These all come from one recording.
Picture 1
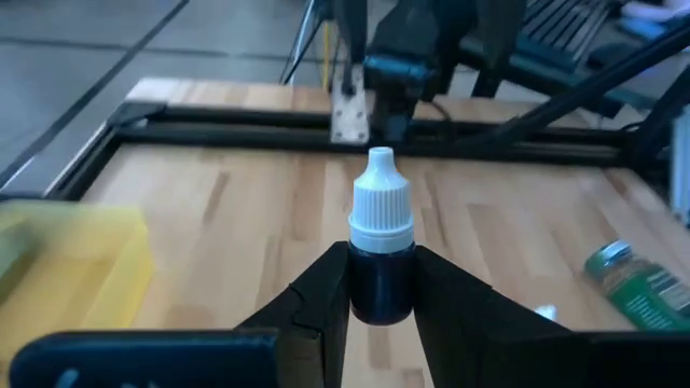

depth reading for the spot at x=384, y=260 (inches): 3.4
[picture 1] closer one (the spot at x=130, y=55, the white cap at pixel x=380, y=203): white cap at pixel x=380, y=203
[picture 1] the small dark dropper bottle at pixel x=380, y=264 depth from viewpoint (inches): 3.4
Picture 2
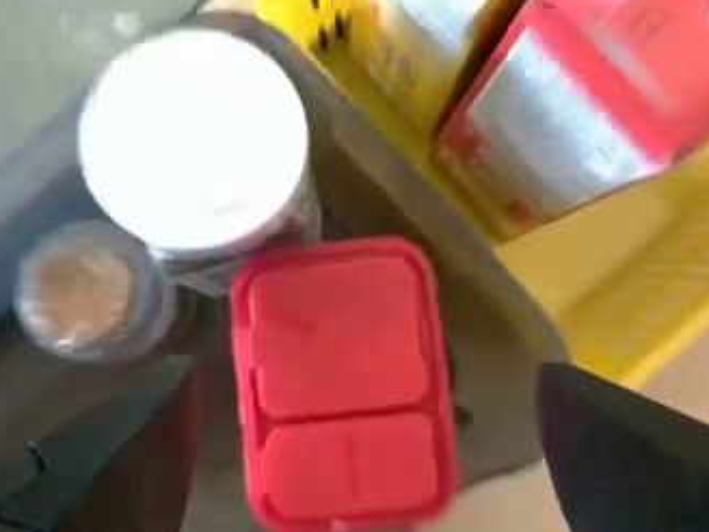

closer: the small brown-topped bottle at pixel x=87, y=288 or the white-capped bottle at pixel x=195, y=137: white-capped bottle
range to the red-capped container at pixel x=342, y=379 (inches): 6.3
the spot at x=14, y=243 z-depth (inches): 8.5
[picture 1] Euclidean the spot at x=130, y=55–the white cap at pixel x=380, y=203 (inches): 117.7
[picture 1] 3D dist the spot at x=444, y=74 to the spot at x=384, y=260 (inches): 28.4
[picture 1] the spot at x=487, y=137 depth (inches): 18.6
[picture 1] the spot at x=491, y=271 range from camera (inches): 14.2
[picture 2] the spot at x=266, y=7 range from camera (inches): 8.0
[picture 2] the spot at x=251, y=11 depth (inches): 7.8
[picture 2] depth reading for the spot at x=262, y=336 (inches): 6.4
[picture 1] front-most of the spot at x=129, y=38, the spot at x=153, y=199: spot at x=153, y=199
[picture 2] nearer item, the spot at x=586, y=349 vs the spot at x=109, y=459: spot at x=109, y=459
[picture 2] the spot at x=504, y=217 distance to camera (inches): 8.8
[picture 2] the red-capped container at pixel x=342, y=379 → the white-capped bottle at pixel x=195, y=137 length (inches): 2.5
